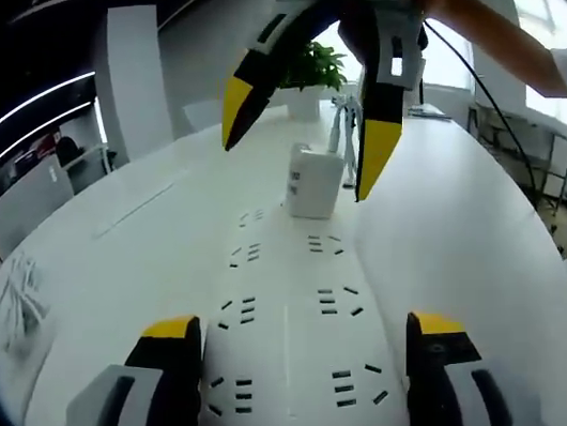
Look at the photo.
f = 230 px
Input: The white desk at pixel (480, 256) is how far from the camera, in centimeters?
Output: approx. 13.5 cm
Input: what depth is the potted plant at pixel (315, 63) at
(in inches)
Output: approx. 27.1 in
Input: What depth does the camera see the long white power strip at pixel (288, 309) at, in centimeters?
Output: approx. 10.7 cm
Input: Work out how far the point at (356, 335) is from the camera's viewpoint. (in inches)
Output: approx. 3.6 in
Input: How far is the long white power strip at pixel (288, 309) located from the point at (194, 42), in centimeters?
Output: approx. 338.3 cm
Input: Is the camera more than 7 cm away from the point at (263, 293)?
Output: yes
